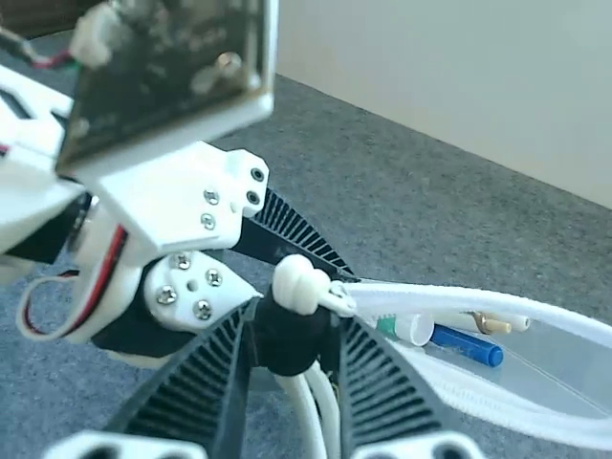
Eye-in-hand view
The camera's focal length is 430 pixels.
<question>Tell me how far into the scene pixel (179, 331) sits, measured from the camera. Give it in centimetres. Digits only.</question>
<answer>12</answer>
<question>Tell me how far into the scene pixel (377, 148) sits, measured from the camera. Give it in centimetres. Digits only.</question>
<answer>51</answer>
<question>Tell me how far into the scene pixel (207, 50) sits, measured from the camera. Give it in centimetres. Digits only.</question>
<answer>7</answer>
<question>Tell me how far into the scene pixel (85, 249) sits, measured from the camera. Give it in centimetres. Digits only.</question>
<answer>12</answer>
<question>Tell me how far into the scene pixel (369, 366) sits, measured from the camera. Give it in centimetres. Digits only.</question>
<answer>9</answer>
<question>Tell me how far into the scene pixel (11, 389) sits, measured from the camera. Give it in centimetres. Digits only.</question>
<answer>27</answer>
